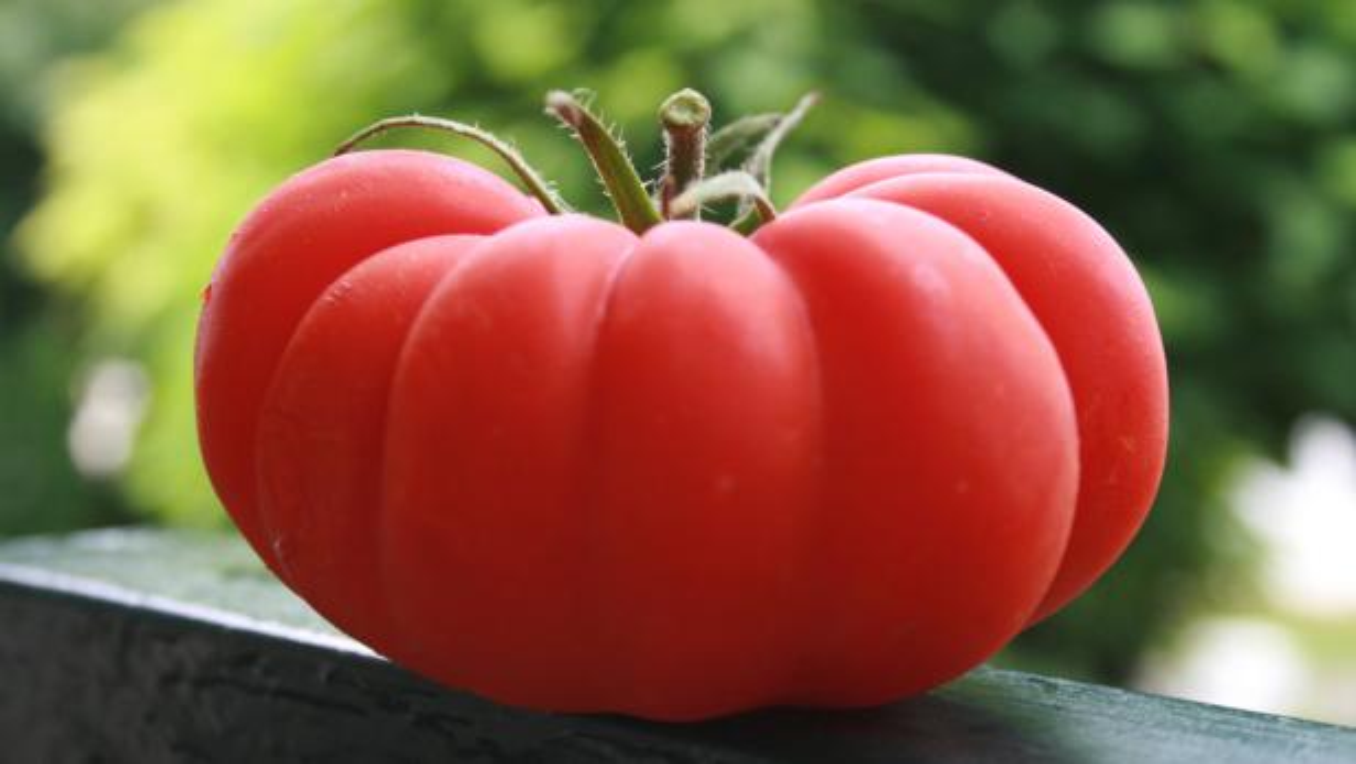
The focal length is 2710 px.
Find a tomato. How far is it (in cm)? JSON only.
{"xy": [679, 428], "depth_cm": 27.0}
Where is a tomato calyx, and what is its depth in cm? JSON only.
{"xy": [674, 168], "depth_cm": 30.7}
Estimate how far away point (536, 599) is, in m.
0.278
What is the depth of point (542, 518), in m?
0.275
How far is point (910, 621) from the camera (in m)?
0.281
